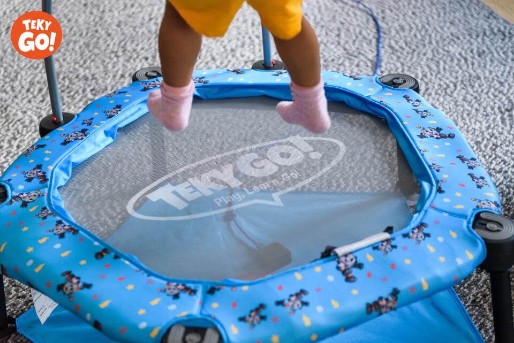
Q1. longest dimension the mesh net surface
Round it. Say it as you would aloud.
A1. seventy-two centimetres

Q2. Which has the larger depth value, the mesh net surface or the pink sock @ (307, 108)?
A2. the mesh net surface

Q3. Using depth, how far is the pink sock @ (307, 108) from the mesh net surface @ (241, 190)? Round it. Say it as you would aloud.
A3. forty-two centimetres

